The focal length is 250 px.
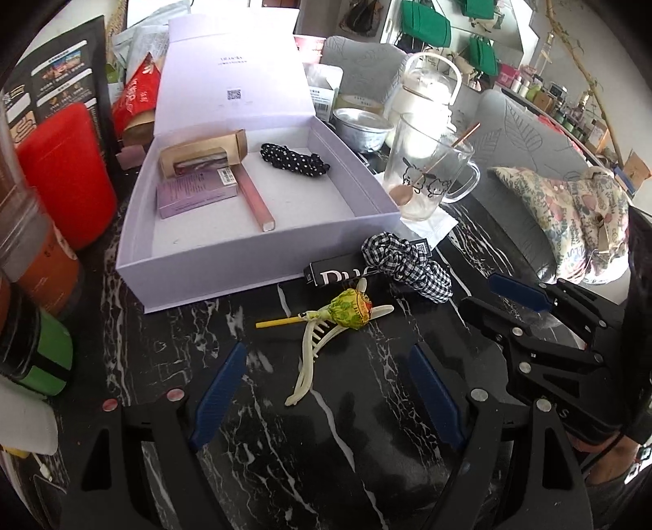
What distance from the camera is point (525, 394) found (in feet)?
0.263

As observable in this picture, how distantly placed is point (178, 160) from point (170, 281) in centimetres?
16.7

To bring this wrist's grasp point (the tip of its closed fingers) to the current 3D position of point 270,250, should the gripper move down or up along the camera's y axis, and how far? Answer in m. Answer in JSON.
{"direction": "up", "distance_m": 0.052}

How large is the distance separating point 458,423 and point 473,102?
229.9 centimetres

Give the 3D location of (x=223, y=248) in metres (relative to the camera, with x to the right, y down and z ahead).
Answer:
(-0.065, -0.017, 0.151)

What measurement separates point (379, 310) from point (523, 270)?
0.871 feet

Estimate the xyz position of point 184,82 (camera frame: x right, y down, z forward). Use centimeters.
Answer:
(-19.7, -27.2, 23.1)

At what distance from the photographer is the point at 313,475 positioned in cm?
12.5

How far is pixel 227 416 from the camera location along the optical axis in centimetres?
13.9

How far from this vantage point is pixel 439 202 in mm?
254

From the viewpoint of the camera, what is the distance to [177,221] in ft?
0.722

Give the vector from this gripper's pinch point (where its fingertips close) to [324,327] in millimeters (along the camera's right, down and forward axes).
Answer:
(0, 1, 40)

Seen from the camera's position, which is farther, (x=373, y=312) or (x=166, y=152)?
(x=166, y=152)

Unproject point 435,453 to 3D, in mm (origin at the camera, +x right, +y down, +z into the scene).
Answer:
(83, 133, 140)

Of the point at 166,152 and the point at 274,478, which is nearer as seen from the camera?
the point at 274,478

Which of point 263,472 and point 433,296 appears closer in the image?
point 263,472

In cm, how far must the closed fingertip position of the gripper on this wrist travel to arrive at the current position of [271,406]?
6.6

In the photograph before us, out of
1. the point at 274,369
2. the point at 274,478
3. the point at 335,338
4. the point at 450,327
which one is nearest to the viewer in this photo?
the point at 274,478

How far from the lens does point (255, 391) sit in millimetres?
153

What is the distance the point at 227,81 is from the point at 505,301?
0.461 m

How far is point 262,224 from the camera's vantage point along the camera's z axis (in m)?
0.221

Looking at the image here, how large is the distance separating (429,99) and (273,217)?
0.983 ft

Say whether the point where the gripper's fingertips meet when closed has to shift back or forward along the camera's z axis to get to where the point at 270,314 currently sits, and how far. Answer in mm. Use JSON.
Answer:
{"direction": "forward", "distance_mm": 57}

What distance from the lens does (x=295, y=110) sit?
28.7 centimetres

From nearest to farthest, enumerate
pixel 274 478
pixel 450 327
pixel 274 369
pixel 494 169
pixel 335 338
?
pixel 274 478 < pixel 274 369 < pixel 335 338 < pixel 450 327 < pixel 494 169

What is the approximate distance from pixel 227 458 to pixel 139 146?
1.290 ft

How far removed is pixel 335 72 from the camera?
1.189 feet
